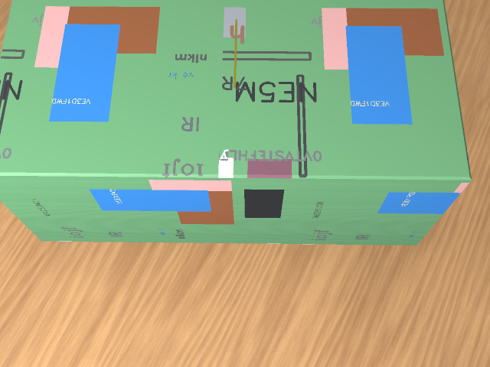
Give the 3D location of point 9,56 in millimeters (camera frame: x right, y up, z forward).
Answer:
(-82, 44, 206)

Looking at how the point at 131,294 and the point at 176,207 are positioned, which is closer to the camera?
the point at 176,207

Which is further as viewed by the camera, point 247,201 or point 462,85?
point 462,85

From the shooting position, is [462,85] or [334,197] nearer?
[334,197]

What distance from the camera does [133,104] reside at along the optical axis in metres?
0.198

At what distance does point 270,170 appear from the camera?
0.188m

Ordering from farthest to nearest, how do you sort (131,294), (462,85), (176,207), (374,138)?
(462,85)
(131,294)
(176,207)
(374,138)

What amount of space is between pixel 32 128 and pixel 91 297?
0.262ft

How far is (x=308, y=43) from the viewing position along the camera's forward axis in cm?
20.7

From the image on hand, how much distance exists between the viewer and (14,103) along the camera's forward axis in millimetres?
198

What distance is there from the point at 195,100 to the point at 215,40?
0.083 ft

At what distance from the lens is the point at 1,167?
189mm

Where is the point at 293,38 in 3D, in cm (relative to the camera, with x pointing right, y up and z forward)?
(1.7, 5.1, 20.8)

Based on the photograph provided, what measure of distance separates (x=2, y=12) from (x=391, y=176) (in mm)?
220

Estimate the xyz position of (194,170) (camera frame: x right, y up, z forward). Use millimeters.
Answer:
(-16, 4, 188)

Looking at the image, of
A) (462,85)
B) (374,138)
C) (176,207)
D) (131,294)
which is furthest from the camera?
(462,85)

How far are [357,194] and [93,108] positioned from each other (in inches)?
3.67

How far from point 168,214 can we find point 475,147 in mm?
144

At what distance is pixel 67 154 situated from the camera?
19.0 cm

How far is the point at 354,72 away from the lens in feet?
0.664

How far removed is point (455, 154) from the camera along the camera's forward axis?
18.9 centimetres

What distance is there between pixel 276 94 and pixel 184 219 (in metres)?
0.060

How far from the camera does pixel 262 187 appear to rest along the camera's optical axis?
194 mm
